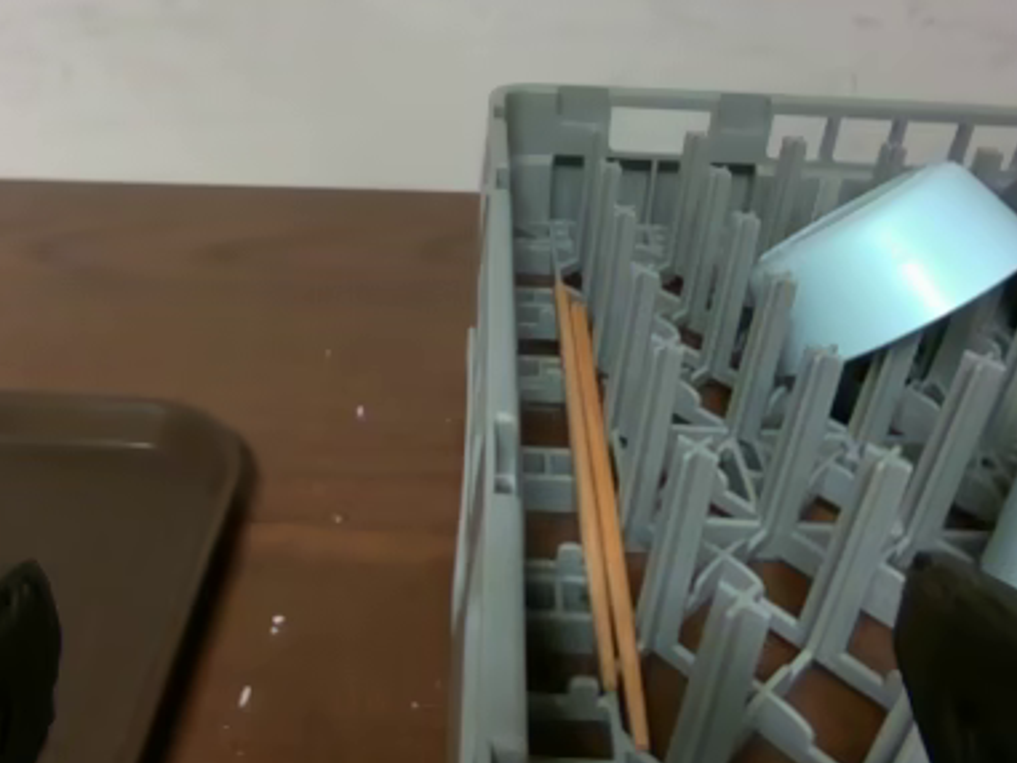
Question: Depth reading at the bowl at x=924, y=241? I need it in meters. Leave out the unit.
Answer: 0.328

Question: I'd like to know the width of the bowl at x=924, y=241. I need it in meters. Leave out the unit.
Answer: 0.056

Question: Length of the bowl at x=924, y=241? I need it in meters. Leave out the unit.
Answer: 0.091

